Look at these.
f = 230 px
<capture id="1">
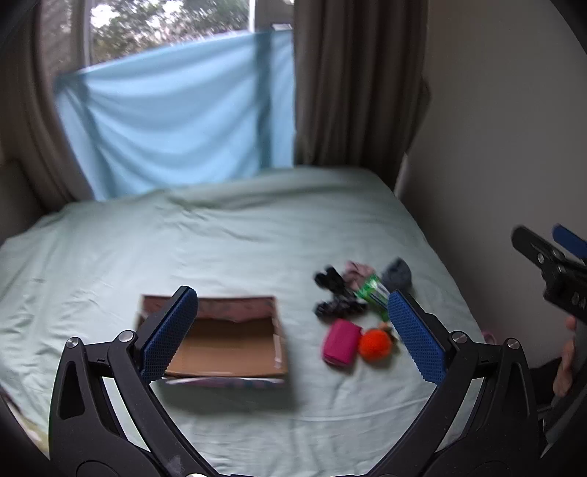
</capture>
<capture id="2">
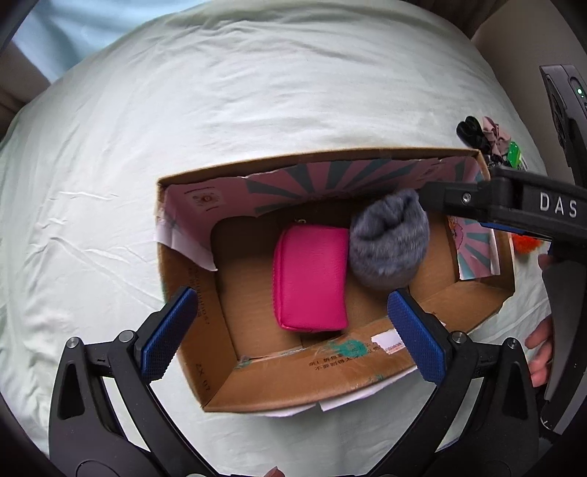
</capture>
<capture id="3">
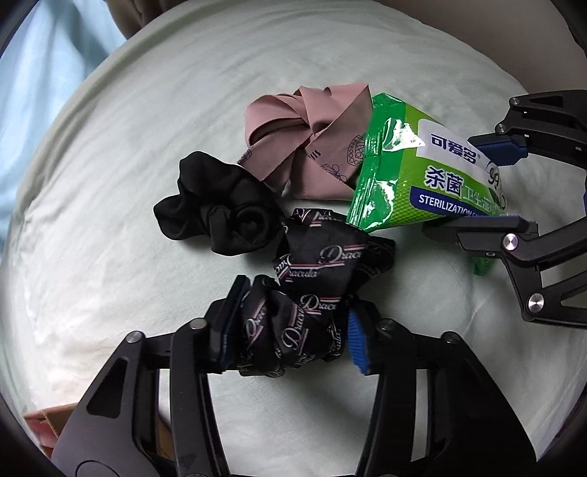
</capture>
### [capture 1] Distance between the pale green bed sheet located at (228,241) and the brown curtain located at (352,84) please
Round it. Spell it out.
seventy-six centimetres

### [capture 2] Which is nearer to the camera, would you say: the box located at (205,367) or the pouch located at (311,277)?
the box

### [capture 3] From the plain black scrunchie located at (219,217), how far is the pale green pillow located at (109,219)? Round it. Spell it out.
thirteen centimetres

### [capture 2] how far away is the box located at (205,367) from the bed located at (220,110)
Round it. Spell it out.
twenty-eight centimetres

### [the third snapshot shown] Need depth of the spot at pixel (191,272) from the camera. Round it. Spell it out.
twelve centimetres

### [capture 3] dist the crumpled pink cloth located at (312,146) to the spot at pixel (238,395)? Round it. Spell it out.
fourteen centimetres

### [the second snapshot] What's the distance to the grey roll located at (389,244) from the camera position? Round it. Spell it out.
seventeen centimetres

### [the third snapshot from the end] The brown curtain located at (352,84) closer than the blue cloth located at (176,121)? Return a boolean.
true

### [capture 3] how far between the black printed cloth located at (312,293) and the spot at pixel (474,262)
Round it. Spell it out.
ten centimetres

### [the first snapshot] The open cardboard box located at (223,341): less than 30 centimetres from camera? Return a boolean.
false

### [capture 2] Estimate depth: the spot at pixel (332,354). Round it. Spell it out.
sixteen centimetres

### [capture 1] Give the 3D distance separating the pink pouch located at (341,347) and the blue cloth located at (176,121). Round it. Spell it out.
one hundred seven centimetres

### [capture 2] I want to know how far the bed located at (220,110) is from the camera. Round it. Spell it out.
twenty-five centimetres

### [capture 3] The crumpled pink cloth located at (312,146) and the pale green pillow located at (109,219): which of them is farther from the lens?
the pale green pillow

